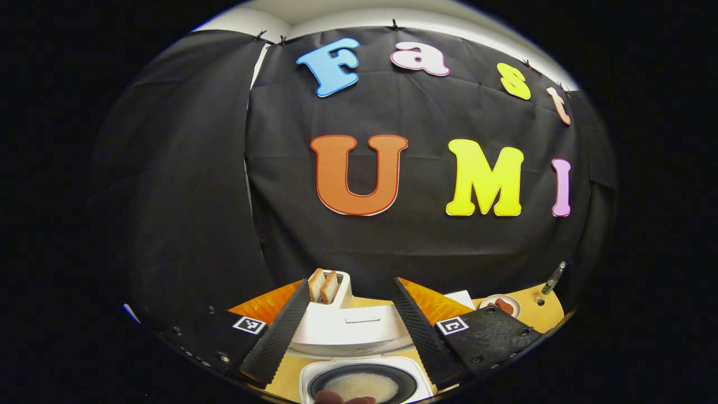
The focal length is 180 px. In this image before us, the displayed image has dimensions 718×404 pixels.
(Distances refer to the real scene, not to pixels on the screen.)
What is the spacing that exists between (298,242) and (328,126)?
504mm

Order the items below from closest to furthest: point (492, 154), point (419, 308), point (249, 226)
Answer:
1. point (419, 308)
2. point (492, 154)
3. point (249, 226)

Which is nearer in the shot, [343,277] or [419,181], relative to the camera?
[343,277]

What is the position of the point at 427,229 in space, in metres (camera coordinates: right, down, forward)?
(0.241, 0.098, 0.586)

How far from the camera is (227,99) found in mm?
404

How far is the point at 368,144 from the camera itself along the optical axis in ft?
1.837

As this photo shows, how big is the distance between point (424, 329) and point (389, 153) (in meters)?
0.558

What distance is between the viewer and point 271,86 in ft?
1.694

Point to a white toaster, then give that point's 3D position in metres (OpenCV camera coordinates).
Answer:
(345, 294), at (-0.036, 0.274, 0.426)

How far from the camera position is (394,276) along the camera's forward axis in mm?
630

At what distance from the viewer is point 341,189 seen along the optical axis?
1.982ft

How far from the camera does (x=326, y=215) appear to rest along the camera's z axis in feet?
2.049

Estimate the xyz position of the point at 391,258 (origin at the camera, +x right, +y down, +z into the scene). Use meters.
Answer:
(0.121, 0.223, 0.619)

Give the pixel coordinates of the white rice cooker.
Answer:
(359,331)

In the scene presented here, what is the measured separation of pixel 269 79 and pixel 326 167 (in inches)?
21.10

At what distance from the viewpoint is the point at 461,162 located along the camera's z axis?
0.519 meters

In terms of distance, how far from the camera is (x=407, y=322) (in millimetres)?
98

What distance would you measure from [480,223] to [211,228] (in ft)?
3.136

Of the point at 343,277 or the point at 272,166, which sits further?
the point at 272,166
